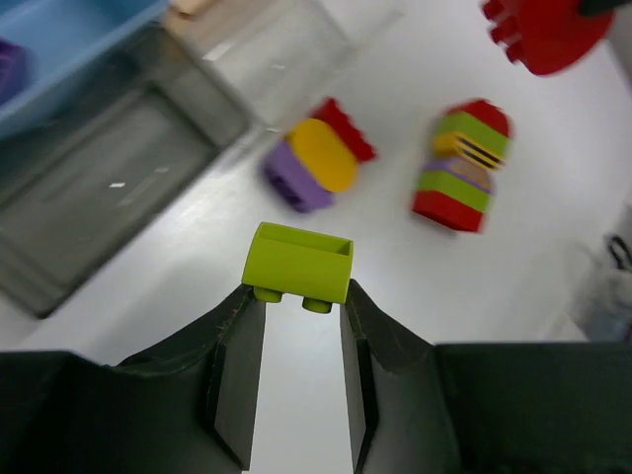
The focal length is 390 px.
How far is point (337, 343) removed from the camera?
328mm

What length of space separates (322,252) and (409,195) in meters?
0.27

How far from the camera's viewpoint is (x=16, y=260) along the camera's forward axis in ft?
0.77

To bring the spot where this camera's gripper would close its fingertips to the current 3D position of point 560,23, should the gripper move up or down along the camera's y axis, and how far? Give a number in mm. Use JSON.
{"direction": "up", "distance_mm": 110}

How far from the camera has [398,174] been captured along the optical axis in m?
0.37

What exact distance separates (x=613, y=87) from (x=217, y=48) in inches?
21.89

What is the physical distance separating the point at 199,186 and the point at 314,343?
15.5 centimetres

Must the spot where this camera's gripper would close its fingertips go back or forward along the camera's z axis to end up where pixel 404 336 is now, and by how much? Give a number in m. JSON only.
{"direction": "back", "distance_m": 0.061}

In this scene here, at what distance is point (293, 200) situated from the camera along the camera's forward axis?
306mm

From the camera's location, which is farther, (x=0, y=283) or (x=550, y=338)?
(x=550, y=338)

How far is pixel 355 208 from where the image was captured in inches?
13.55

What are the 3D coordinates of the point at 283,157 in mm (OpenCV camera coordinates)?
(-26, -59, 285)

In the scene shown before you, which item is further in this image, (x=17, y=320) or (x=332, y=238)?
(x=17, y=320)

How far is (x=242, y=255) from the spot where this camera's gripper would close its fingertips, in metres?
0.16

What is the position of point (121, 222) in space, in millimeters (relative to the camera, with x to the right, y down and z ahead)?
(-135, -10, 263)

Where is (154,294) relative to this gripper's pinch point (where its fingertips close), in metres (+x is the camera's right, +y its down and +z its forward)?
(-0.109, 0.022, 0.120)

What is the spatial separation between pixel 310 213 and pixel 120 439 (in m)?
0.28

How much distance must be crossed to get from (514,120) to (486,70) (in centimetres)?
6.7

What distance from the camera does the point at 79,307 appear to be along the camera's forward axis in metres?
0.25

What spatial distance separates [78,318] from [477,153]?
347 mm

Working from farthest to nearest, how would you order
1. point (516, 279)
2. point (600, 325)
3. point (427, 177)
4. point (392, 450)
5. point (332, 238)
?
point (600, 325), point (516, 279), point (427, 177), point (332, 238), point (392, 450)

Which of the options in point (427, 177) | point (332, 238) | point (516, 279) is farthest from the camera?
point (516, 279)

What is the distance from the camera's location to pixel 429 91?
39.1 centimetres

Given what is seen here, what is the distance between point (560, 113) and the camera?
1.589 feet

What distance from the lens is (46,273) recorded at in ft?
0.79

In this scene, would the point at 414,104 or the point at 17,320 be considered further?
the point at 414,104

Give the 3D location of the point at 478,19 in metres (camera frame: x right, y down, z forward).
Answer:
(0.178, -0.245, 0.431)
